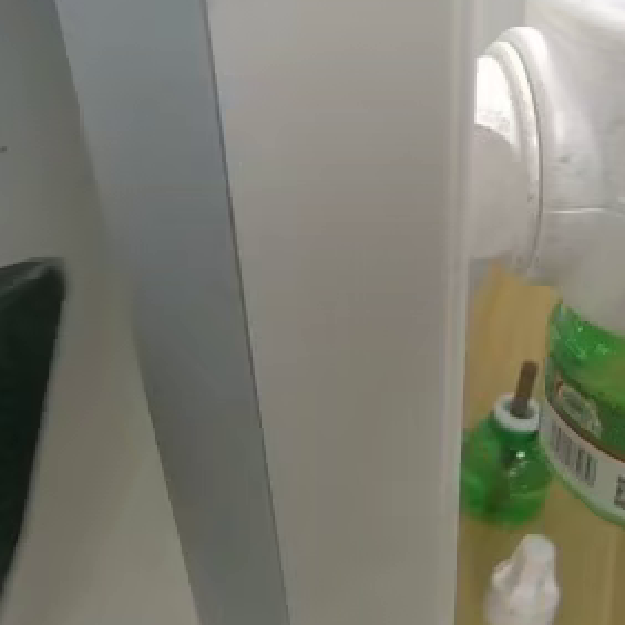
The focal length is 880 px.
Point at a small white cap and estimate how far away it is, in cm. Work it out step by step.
Position in the image: (521, 603)
Edges: (492, 577), (559, 599)
Size in pixels = sqrt((559 - 492)**2 + (599 - 577)**2) = 71 px
Physical size ~ 2.1 cm
Distance from the camera = focal length * physical size / size in pixels = 880 * 2.1 / 71 = 26.0 cm
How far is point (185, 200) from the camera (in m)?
0.08
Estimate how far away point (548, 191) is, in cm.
10.5
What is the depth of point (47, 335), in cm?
8.6
